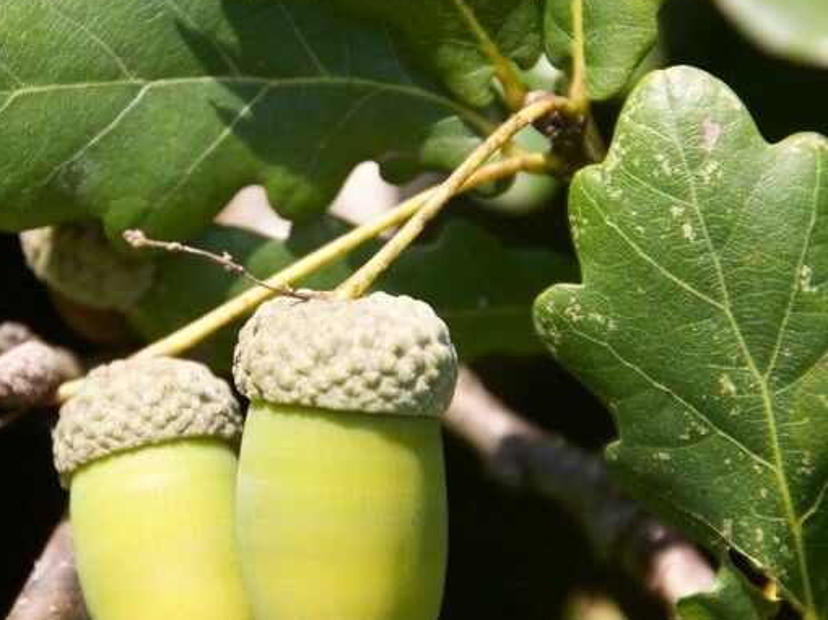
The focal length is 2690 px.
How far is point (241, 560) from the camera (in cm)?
21.9
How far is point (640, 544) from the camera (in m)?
0.29
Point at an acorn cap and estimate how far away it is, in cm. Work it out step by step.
Position in the image: (348, 355)
Edges: (236, 349), (457, 362)
Span in pixels = √((457 - 236)² + (362 - 349)²) = 221 px
Real span ≈ 1.8 cm
Distance from the camera = focal length × real span / span in pixels = 2690 × 1.8 / 221 = 21.9 cm
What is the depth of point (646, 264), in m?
0.22
